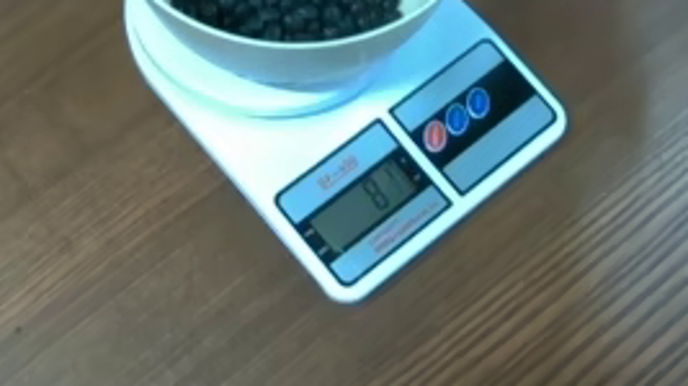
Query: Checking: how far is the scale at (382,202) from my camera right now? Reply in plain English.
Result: Measured from the camera, the scale at (382,202) is 39.7 cm away.
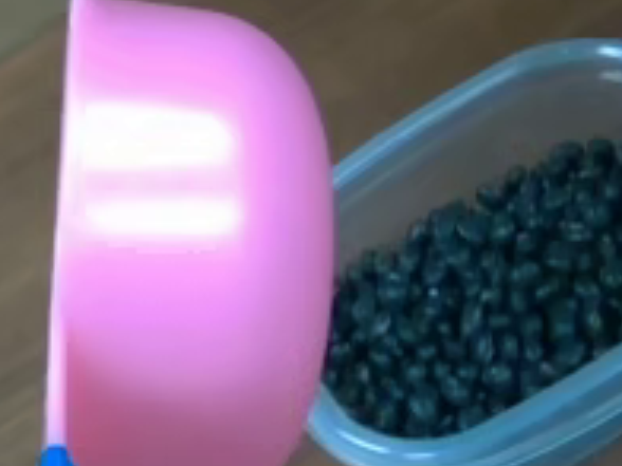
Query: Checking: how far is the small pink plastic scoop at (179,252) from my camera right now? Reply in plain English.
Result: Measured from the camera, the small pink plastic scoop at (179,252) is 10.0 cm away.
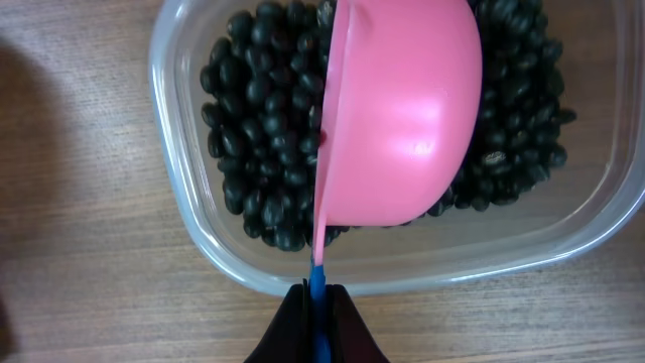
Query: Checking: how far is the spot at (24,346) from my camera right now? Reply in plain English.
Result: Measured from the camera, the spot at (24,346) is 20.8 cm away.
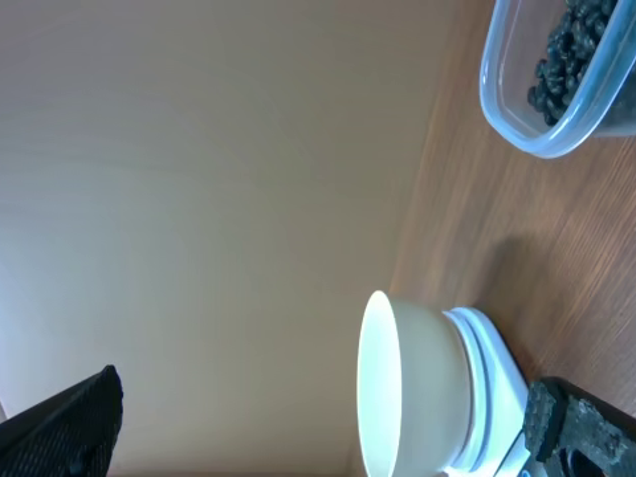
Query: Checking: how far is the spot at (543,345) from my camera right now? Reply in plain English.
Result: Measured from the camera, the spot at (543,345) is 30.6 cm away.
